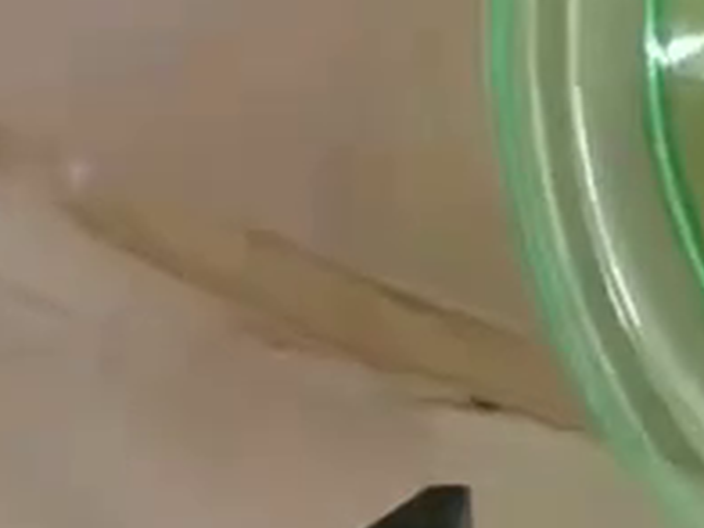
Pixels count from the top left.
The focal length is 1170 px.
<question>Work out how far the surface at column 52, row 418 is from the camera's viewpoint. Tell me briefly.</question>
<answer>Approximately 5.0 inches.</answer>
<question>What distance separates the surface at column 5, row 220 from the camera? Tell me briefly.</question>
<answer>4.8 inches.</answer>
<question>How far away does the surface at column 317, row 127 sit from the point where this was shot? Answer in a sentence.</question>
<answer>The camera is 4.7 inches from the surface at column 317, row 127.</answer>
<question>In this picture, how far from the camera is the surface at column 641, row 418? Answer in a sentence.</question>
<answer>The surface at column 641, row 418 sits about 5.0 inches away.</answer>
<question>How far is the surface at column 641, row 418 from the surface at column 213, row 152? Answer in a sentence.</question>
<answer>They're about 2.1 inches apart.</answer>
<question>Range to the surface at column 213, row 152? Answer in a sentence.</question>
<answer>I'd say 4.7 inches.</answer>
